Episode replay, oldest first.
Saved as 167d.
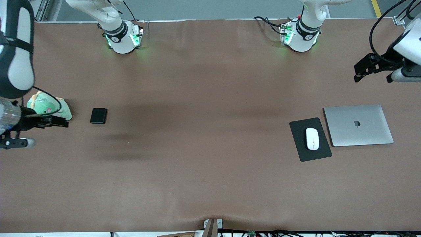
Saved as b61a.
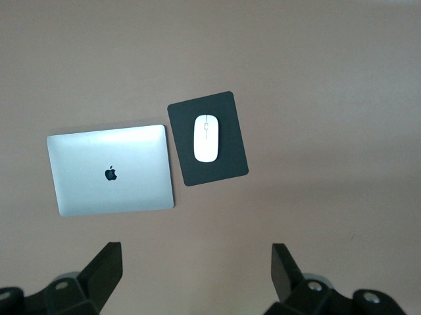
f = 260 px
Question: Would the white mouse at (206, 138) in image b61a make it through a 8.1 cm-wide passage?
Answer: Yes

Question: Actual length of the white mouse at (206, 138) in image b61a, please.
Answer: Measured end to end, the white mouse at (206, 138) in image b61a is approximately 11.4 cm.

